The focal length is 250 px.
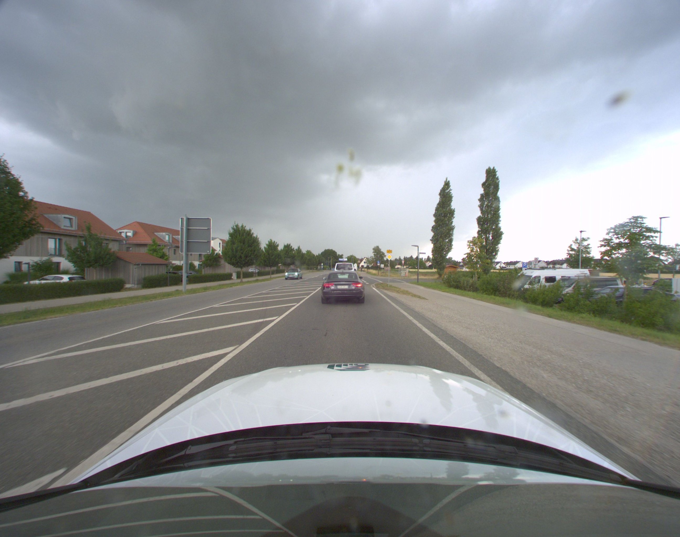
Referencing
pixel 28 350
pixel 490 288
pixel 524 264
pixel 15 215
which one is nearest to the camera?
pixel 28 350

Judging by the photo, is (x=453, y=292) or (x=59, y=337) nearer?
(x=59, y=337)

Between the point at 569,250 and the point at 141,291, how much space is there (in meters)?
55.1

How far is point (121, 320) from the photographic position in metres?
7.68

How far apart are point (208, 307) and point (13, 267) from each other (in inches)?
1338

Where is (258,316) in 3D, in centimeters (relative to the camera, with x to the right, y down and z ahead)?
(-279, 156, 818)

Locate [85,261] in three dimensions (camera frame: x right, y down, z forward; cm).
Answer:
(-2313, -52, 2266)

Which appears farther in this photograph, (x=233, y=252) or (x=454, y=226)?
(x=454, y=226)

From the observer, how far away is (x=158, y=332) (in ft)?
20.2

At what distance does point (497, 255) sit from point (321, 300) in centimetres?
3688

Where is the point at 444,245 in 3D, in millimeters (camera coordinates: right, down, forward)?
(14912, -3123, 38217)

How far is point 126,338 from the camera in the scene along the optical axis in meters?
5.64

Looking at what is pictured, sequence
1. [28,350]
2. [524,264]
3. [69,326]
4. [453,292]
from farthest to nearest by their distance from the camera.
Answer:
[524,264] → [453,292] → [69,326] → [28,350]

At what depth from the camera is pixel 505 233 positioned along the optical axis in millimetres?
38574

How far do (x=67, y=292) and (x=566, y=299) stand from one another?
101ft

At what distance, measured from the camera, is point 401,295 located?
14084mm

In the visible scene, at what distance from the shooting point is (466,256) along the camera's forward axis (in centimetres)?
2418

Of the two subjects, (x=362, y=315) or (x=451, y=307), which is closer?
(x=362, y=315)

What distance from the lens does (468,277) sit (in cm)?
2397

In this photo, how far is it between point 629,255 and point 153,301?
22.2 meters

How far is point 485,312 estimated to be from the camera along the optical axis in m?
9.61

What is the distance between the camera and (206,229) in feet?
66.3

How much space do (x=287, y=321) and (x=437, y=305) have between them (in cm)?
695
